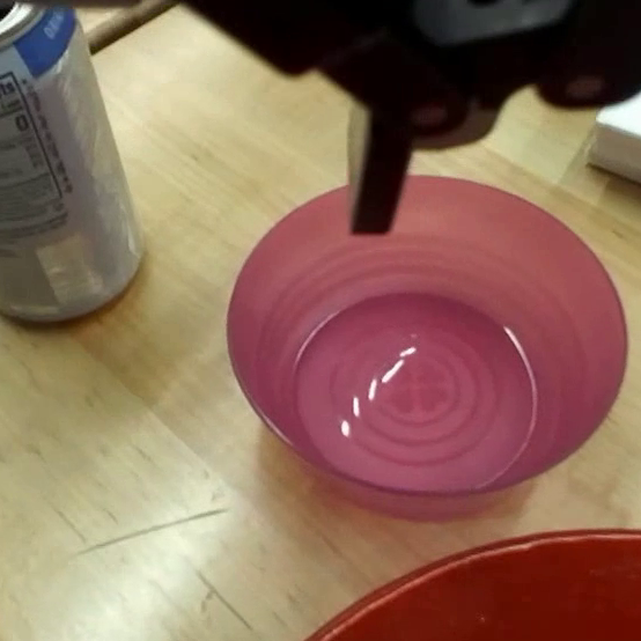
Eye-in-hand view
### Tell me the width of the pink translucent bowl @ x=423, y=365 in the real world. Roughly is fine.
115 millimeters

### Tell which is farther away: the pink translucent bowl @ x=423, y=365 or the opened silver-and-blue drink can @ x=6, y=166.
The pink translucent bowl

